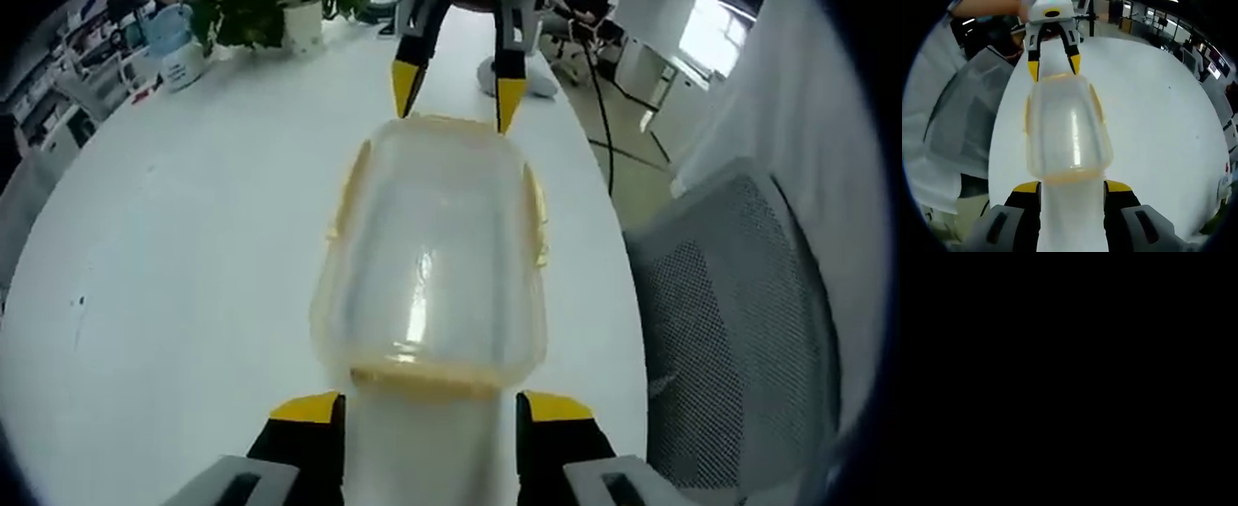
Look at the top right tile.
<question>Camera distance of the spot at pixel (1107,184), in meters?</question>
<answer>About 0.089 m from the camera.</answer>
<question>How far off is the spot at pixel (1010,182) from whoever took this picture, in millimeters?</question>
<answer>Estimated at 182 mm.</answer>
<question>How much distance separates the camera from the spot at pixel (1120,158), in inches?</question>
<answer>The depth is 7.5 in.</answer>
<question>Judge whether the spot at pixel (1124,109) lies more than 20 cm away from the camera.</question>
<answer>Yes.</answer>
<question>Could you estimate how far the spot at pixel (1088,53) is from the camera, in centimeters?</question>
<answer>About 38.1 cm from the camera.</answer>
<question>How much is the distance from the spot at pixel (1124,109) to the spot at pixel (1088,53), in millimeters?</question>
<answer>About 307 mm.</answer>
